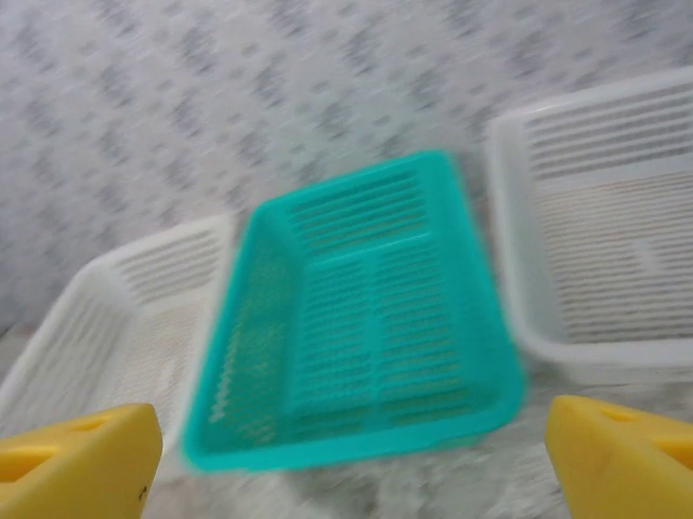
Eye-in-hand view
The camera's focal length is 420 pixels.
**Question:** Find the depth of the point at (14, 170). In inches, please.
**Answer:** 22.9 in

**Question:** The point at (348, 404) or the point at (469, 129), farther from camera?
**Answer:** The point at (469, 129)

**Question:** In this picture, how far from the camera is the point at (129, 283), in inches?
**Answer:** 25.0 in

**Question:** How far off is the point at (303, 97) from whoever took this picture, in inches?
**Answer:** 19.9 in

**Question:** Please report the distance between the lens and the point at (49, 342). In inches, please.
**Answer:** 20.6 in

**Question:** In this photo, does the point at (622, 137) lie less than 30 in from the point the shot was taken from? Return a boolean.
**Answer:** True

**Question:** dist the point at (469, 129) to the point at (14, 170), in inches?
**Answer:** 24.3 in

